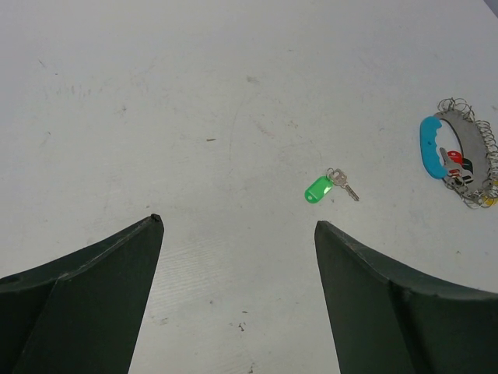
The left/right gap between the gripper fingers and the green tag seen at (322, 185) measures 10.5 centimeters right.
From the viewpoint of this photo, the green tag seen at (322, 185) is 42.0 centimeters away.
